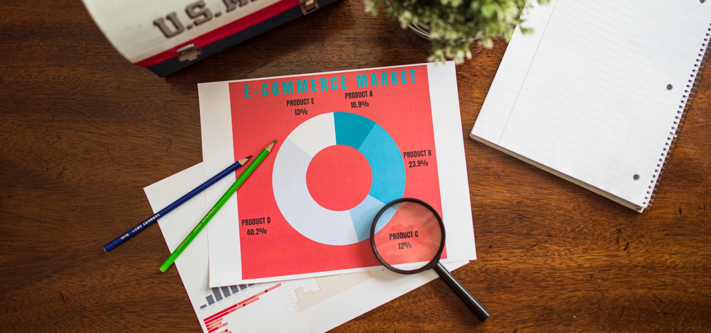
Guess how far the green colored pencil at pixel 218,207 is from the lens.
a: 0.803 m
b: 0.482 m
b

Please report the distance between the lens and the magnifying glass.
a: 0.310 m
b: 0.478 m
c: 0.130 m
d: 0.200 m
b

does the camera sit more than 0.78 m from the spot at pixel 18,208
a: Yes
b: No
b

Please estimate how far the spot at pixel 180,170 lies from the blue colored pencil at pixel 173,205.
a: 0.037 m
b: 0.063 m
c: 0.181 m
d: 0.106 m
a

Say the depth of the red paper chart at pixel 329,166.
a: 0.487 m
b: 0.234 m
a

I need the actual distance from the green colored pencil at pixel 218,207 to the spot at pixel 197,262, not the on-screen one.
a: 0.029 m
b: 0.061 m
b

